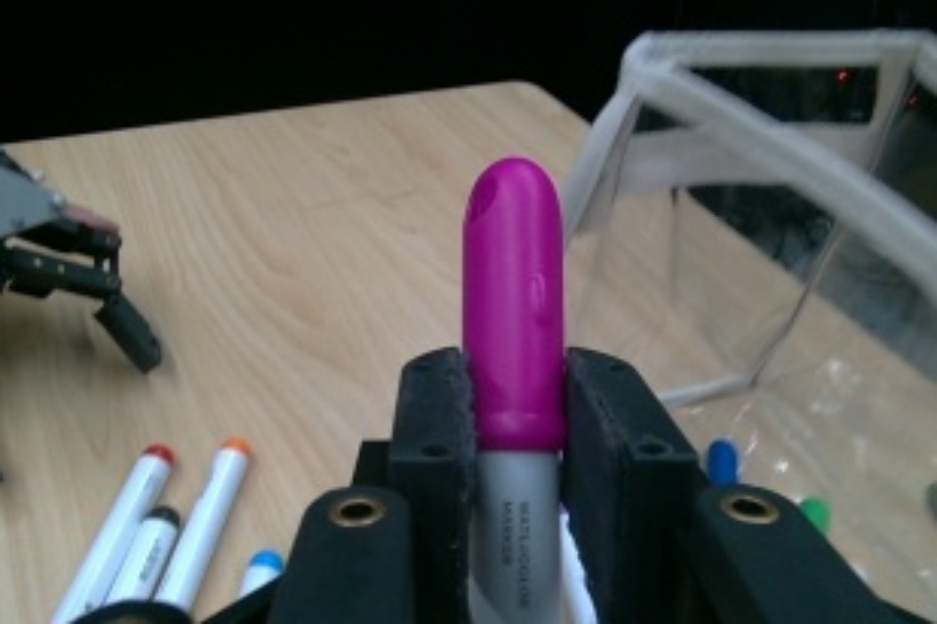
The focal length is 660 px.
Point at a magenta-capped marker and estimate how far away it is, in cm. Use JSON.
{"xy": [515, 345], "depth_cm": 10.7}
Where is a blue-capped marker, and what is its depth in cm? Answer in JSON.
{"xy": [722, 455], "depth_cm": 34.1}
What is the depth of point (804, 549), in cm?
6.3
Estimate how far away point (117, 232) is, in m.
0.340
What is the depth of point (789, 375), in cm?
41.8
